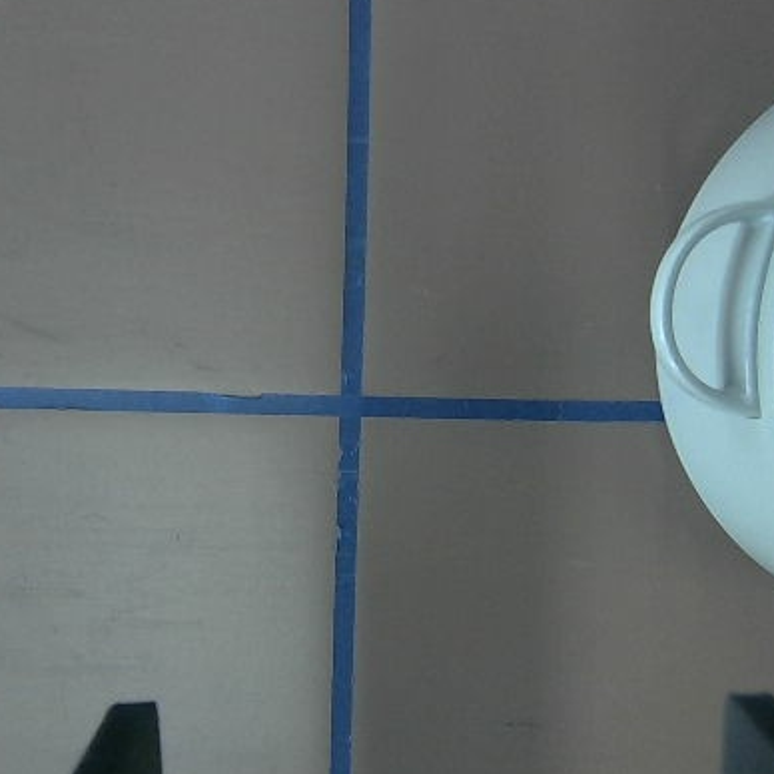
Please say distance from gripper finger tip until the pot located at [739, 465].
216 millimetres.
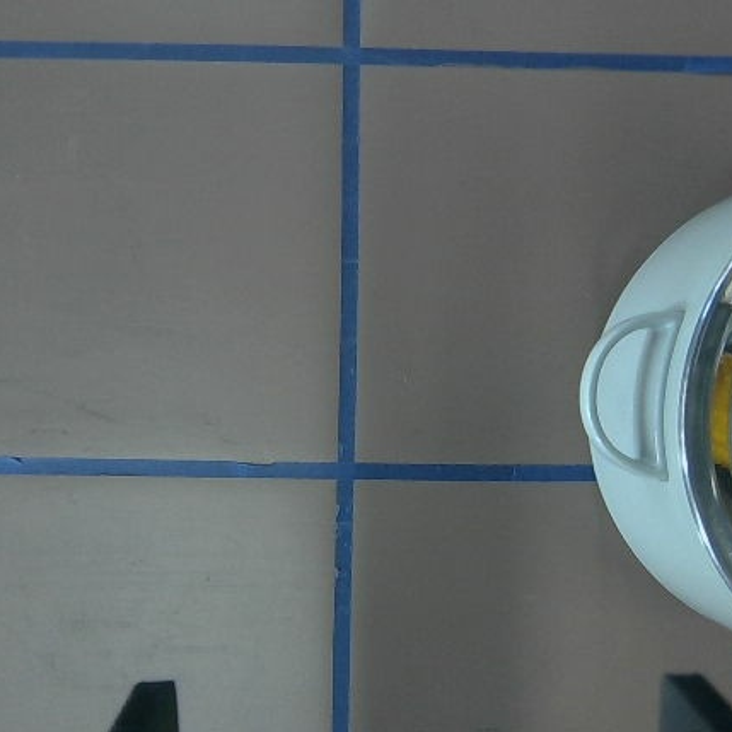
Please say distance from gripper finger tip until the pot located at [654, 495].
231 millimetres.
